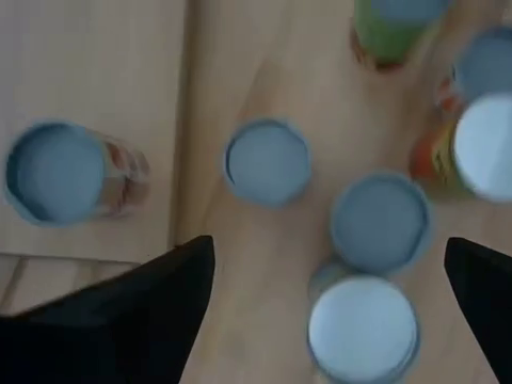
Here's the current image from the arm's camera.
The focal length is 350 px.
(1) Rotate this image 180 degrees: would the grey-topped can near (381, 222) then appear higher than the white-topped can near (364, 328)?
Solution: No.
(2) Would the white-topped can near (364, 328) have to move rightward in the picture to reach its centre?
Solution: No.
